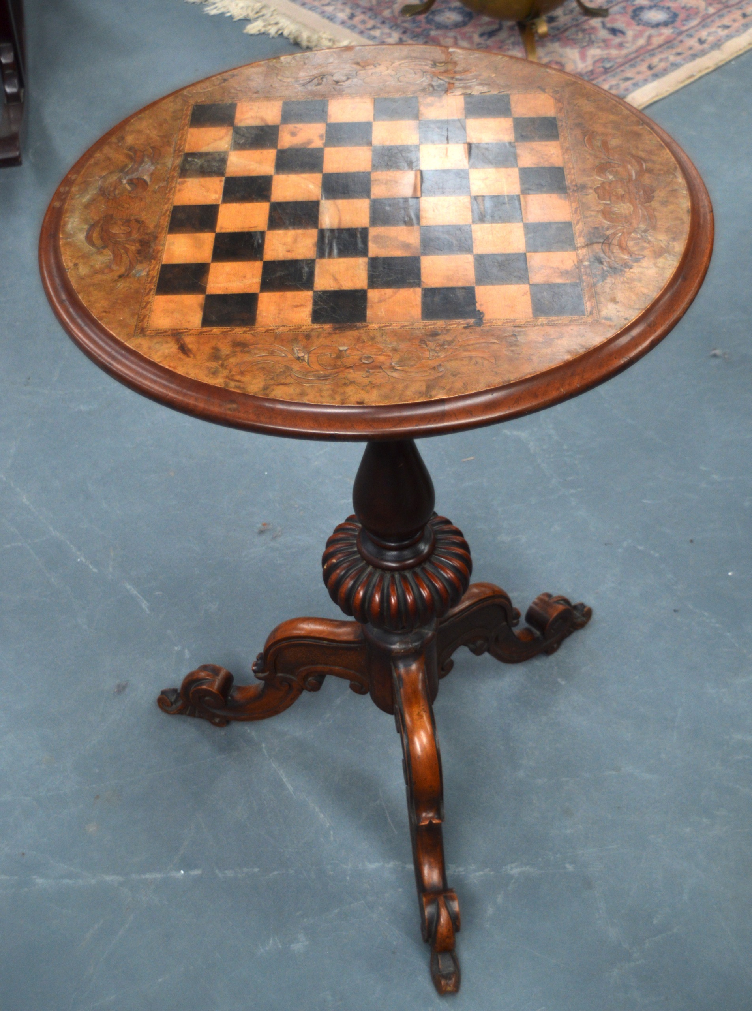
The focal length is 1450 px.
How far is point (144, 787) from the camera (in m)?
1.582
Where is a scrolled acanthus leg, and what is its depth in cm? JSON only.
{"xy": [426, 816], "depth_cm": 142.6}
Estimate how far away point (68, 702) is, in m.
1.657
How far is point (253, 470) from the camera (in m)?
1.918
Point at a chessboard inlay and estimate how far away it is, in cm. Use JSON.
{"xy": [369, 213], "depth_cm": 132.6}
